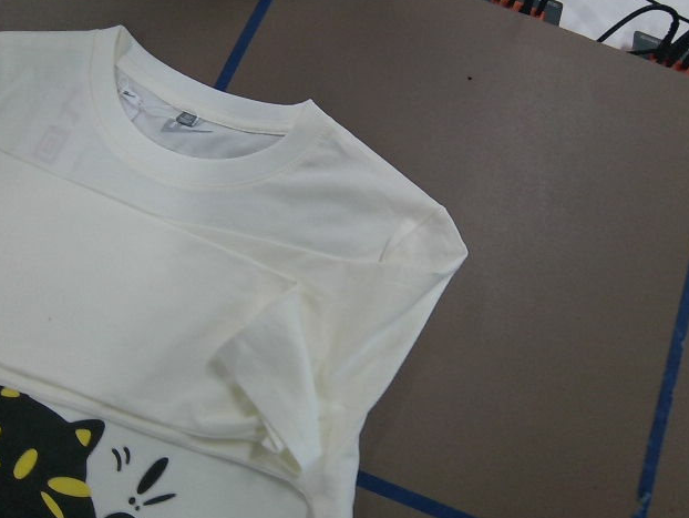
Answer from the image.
How far is the surface at (619, 145) from me, looking through this camera (inches)? Return JSON.
Answer: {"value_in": 16.5}
What's the z-distance of the surface at (537, 501) from the camera (inches)? Return JSON.
Answer: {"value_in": 13.8}
Does the surface at (57, 355) or the surface at (417, 39) sit farther from the camera? Return JSON.
Answer: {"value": "surface at (417, 39)"}
how far away is the surface at (436, 341) from the camera in this shot
Measure in inches. Return JSON.
Answer: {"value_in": 14.7}
